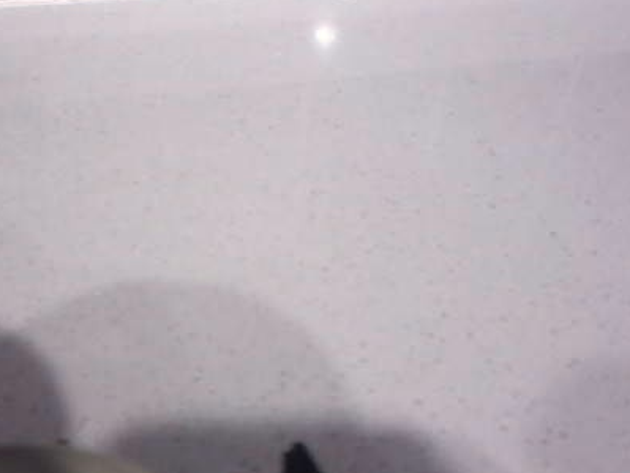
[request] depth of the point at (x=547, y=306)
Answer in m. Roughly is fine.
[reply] 0.19 m
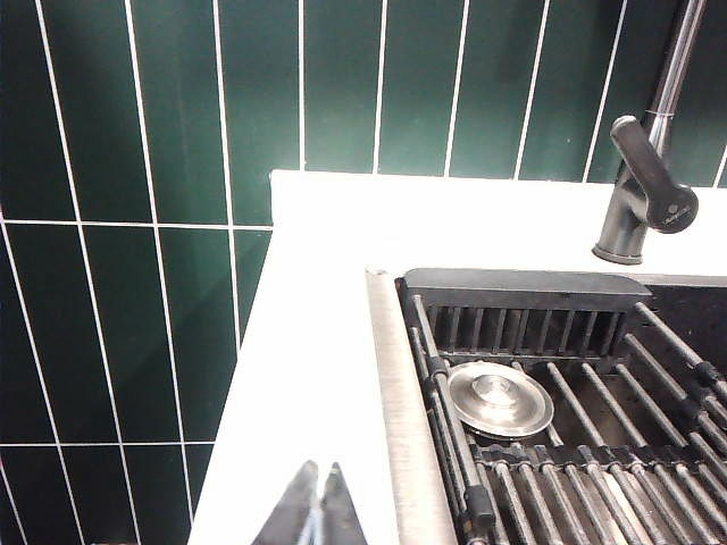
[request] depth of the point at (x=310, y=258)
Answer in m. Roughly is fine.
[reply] 0.48 m
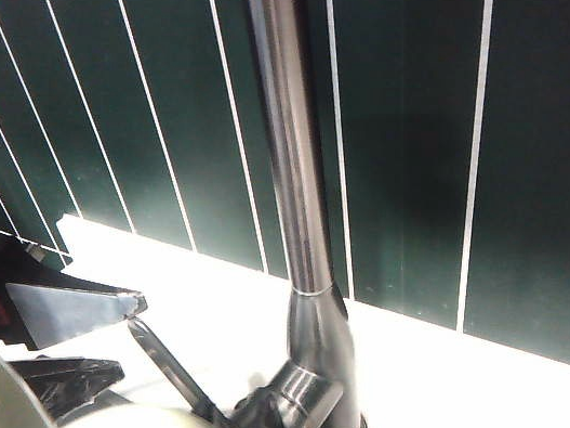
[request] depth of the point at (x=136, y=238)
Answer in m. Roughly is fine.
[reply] 0.49 m
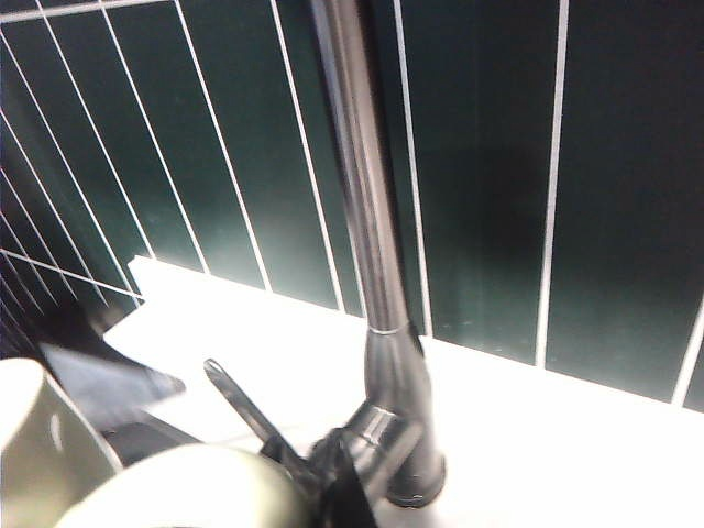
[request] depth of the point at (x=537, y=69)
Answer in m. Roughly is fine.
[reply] 0.23 m
